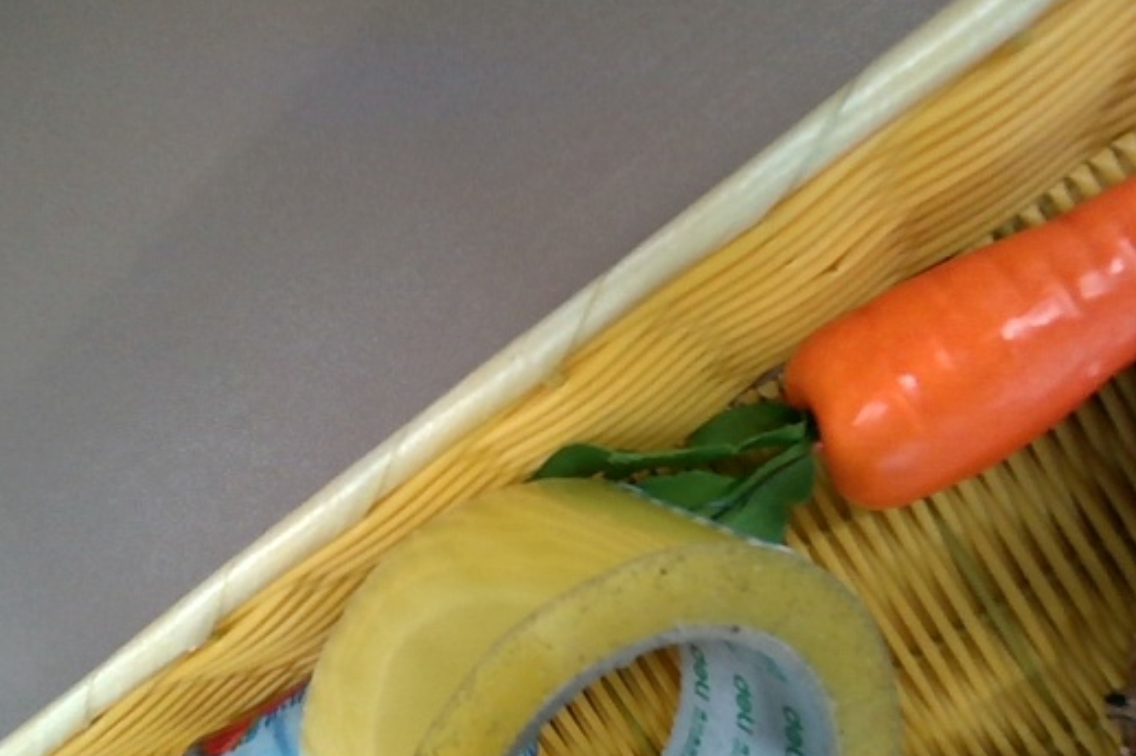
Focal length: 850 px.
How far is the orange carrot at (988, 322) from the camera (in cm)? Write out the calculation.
Actual span ≈ 3.7 cm
Edge pixels: (957, 260), (1043, 432)
Span in pixels = √((1043 − 957)² + (432 − 260)²) = 192 px
Distance from the camera = focal length × actual span ÷ span in pixels = 850 × 3.7 ÷ 192 = 16.4 cm
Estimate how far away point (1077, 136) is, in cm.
16.8
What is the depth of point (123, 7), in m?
0.217
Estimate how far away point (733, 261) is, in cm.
14.7
